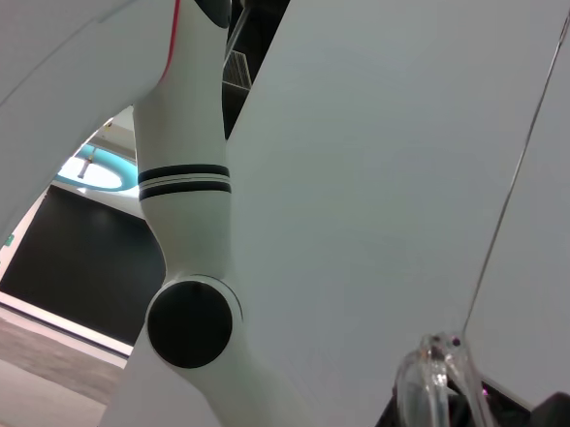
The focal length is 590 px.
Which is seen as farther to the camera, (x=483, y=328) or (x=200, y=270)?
(x=483, y=328)

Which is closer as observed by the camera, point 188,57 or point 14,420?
point 188,57

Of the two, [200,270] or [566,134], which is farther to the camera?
[566,134]

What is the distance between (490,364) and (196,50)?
1.780 ft

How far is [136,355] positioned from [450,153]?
0.50 m

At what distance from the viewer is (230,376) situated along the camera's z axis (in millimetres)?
429

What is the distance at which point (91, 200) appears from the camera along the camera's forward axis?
3478 mm

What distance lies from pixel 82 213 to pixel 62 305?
1.766 feet

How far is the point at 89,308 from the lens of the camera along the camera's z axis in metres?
3.33

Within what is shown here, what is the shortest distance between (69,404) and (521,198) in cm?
269.6

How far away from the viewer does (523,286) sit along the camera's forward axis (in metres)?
0.76

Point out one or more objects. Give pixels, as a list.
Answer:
- glasses (436, 383)

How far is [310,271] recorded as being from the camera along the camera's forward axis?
0.77 m

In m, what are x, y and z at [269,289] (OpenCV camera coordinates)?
(-0.019, 0.100, 0.761)

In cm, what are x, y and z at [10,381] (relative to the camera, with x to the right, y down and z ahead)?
(-134.1, 82.4, 290.6)

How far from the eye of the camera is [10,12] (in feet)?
0.78

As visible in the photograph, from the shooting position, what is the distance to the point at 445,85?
824 mm

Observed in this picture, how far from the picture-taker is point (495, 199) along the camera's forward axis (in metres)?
0.79
